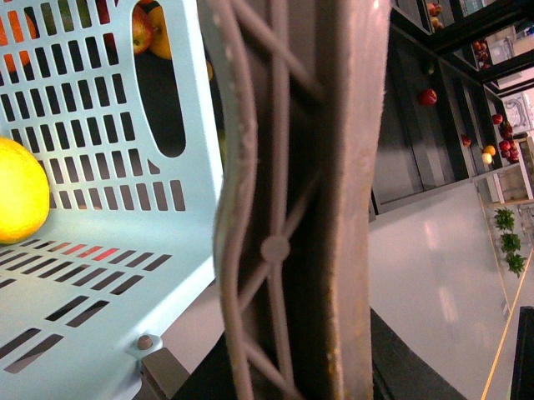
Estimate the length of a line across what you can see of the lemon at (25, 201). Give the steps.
True size: about 7.3 cm
Edges: (25, 148), (25, 239)
Size in the image = 239 - 148 = 91 px
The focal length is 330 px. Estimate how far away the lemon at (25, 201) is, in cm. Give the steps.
Depth = focal length * true size / size in the image = 330 * 7.3 / 91 = 26.5 cm
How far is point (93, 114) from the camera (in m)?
0.250
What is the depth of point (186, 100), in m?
0.226
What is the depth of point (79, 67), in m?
0.244
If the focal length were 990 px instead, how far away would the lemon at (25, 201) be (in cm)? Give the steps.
Depth = focal length * true size / size in the image = 990 * 7.3 / 91 = 79.4 cm
